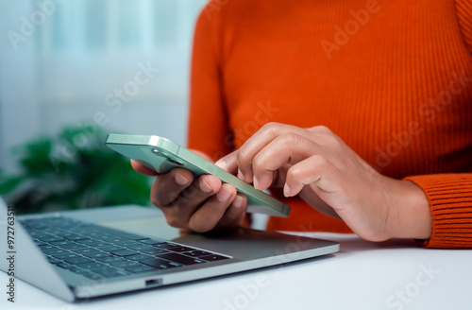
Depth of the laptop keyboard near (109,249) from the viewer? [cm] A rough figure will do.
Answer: ~54 centimeters.
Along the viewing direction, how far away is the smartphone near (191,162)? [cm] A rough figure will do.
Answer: ~53 centimeters.
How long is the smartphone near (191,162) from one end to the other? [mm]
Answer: ~148 millimeters.
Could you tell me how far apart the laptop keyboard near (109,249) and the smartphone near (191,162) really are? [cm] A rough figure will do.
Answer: ~9 centimeters.
